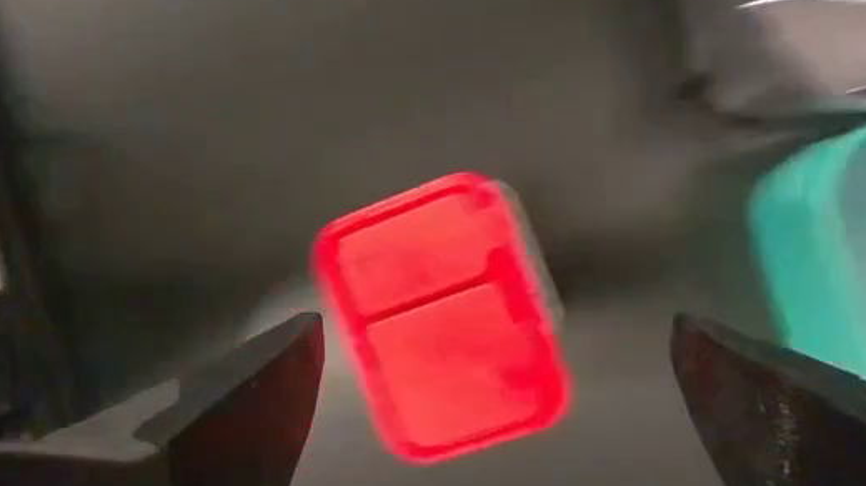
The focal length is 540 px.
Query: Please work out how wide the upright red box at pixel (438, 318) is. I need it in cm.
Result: 4.9 cm
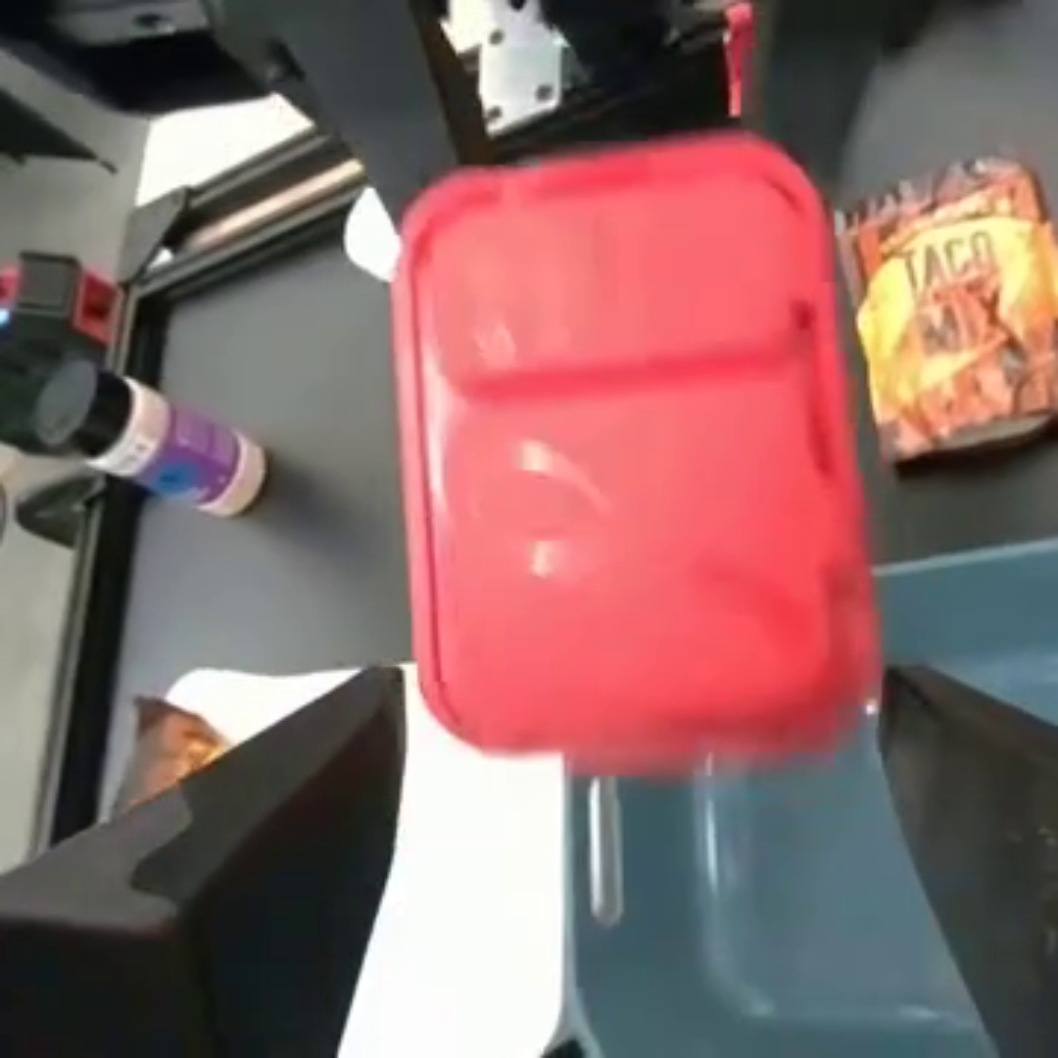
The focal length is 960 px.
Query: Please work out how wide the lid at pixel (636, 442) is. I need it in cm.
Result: 4.7 cm
